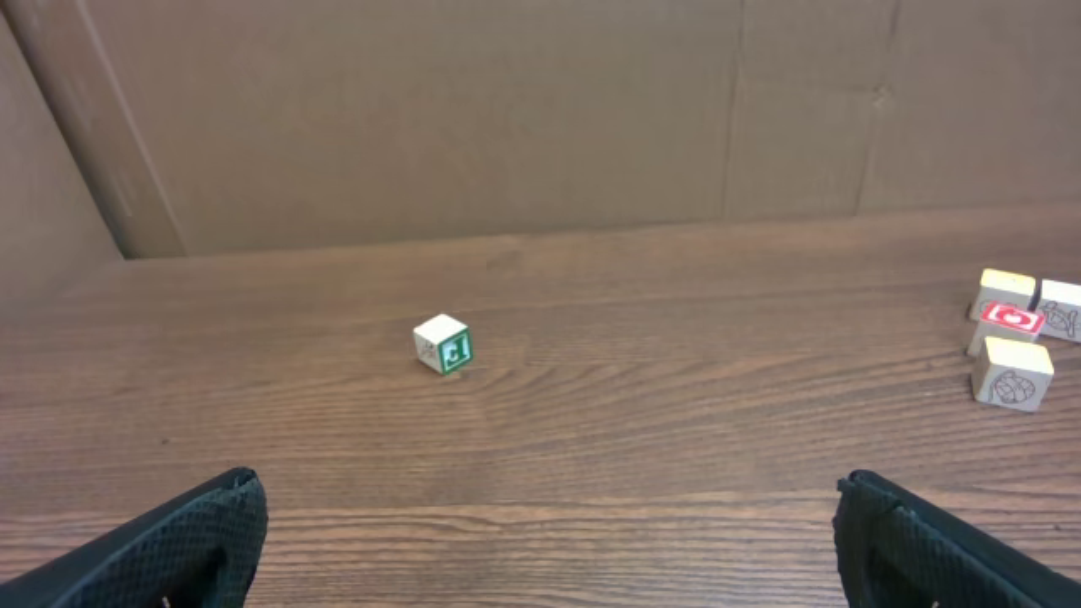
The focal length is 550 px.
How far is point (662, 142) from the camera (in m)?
0.57
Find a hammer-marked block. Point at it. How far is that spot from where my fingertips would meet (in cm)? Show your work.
Where the fingertips would meet: pixel (538, 500), depth ≈ 9.5 cm
Hammer-marked block: pixel (1015, 370), depth ≈ 31.5 cm
Forward = object depth − fingertip depth = 31.5 − 9.5 = 22.0 cm
Right of the fingertips ≈ 27.5 cm
Down from the fingertips ≈ 0.4 cm
Total distance = √(forward² + right² + down²) = √(22.0² + 27.5² + 0.4²) = 35.2 cm
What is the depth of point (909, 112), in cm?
54.7
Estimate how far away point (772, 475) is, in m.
0.30
